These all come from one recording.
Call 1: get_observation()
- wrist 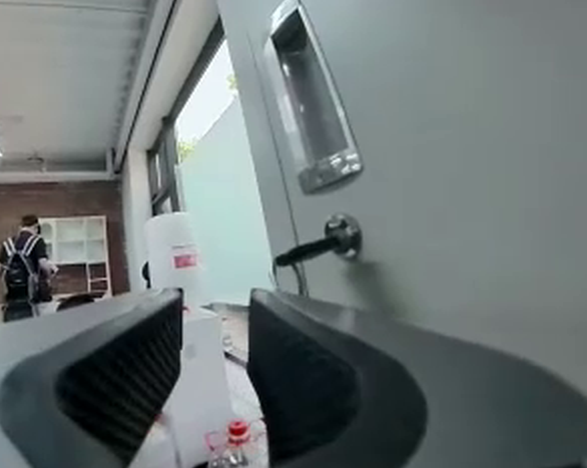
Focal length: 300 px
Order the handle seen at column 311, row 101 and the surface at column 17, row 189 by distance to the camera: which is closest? The handle seen at column 311, row 101 is nearer.
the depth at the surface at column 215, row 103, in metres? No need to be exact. It's 1.9 metres away.
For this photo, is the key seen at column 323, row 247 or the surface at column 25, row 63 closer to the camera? It looks like the key seen at column 323, row 247 is nearer.
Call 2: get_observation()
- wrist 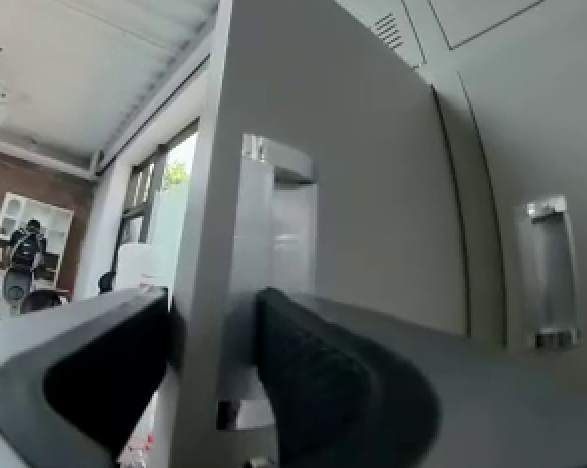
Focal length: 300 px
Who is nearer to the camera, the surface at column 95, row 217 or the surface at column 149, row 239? I'd say the surface at column 149, row 239.
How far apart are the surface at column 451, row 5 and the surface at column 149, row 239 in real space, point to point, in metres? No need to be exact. 3.0 metres or so.
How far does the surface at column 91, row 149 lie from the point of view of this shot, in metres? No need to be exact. Estimated at 3.7 metres.
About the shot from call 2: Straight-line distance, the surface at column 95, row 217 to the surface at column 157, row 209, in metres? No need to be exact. They're about 1.5 metres apart.
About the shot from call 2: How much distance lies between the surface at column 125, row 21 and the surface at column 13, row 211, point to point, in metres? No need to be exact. approx 3.2 metres
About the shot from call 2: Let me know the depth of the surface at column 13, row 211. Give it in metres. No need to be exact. 3.0 metres from the camera.
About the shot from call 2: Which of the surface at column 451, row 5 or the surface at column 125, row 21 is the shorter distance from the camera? The nearer one is the surface at column 451, row 5.
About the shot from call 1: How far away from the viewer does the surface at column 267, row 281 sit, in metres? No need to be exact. Depth: 1.7 metres.
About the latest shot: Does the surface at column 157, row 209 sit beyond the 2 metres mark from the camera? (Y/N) Y
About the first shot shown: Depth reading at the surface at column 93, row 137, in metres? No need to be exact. Roughly 3.2 metres from the viewpoint.
